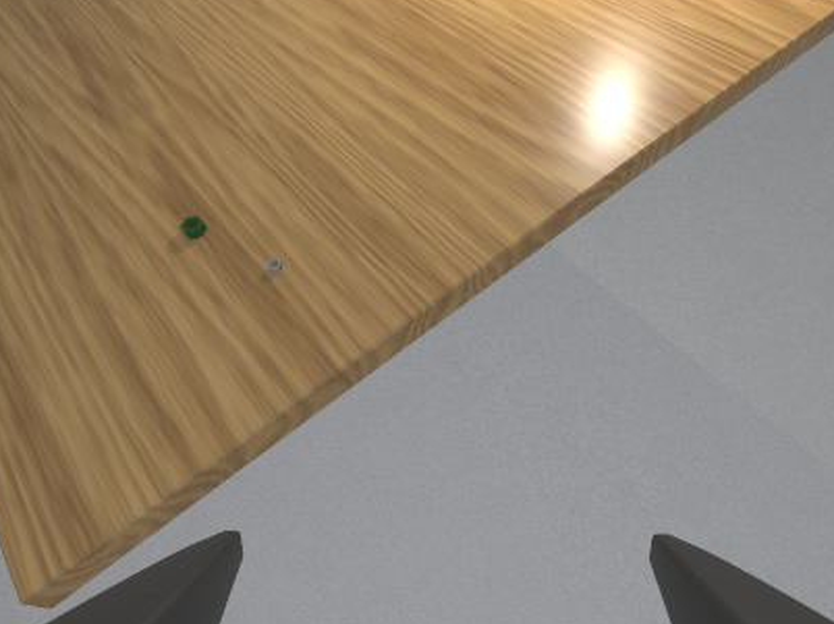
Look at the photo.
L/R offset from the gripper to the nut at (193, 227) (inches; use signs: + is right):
-7.9
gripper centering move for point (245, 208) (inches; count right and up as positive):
[-6.4, 1.5]
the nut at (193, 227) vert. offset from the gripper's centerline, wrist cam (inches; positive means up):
1.0
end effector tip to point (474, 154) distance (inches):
15.2
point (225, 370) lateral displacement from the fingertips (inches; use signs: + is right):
-5.9
